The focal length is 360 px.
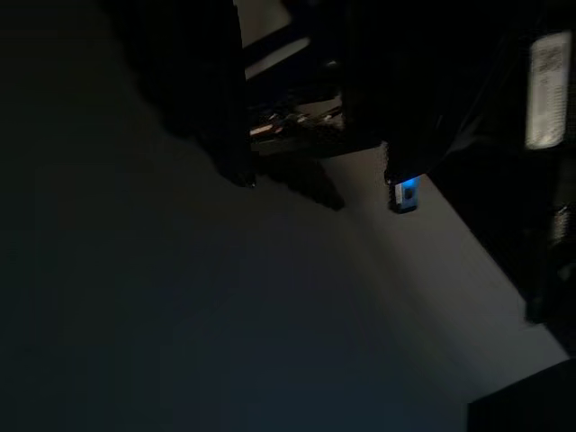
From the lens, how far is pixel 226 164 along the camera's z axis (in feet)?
0.321

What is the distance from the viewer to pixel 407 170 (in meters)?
0.107
